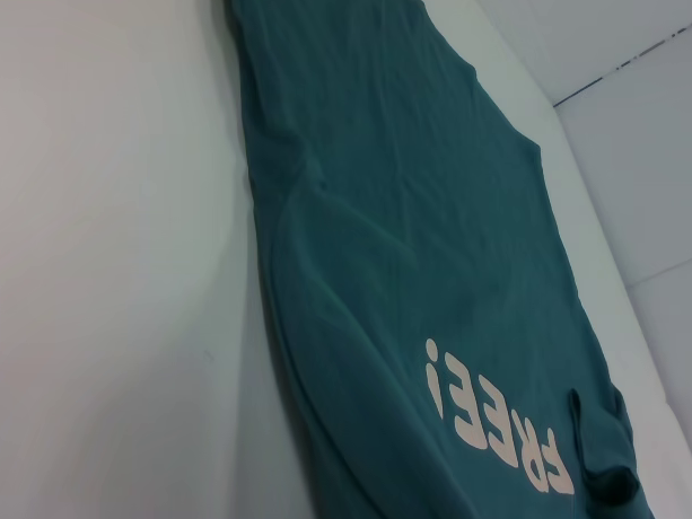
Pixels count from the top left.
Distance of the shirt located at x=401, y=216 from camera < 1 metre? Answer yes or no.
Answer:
yes
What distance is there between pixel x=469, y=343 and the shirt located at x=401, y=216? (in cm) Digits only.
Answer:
9
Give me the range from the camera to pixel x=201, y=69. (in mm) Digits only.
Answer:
327
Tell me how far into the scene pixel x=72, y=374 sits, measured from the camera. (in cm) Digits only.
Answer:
20
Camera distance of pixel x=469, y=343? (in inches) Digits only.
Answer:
17
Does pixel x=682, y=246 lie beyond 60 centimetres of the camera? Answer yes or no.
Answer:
yes
